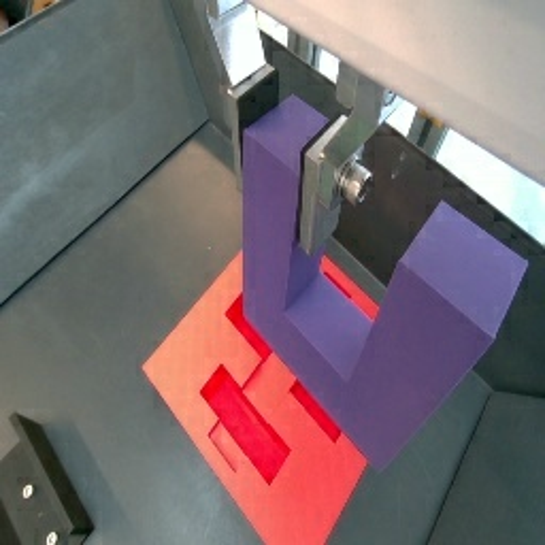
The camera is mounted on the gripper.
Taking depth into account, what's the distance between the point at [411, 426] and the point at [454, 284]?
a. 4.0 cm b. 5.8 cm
b
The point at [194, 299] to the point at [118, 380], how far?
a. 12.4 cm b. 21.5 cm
a
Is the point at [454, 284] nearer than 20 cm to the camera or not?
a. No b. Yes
b
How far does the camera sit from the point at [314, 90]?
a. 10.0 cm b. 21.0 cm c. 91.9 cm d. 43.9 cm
d
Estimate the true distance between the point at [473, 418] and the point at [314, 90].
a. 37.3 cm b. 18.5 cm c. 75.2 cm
a
